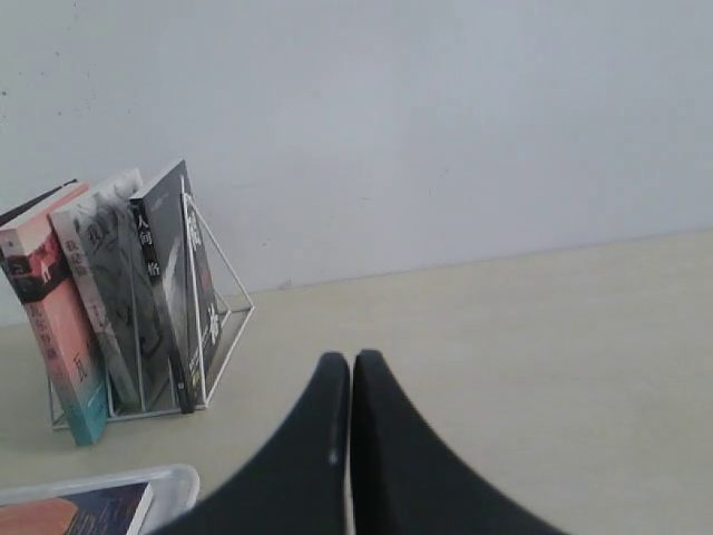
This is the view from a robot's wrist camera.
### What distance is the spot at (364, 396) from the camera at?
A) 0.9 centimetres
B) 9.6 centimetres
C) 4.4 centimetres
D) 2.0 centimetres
B) 9.6 centimetres

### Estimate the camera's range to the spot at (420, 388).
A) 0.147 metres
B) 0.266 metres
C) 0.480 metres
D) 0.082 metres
C) 0.480 metres

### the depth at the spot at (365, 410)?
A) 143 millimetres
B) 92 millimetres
B) 92 millimetres

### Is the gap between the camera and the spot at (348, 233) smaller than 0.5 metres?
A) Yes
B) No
B) No

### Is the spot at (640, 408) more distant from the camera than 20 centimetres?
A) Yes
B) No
A) Yes

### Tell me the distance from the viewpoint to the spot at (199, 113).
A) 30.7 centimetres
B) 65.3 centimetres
B) 65.3 centimetres

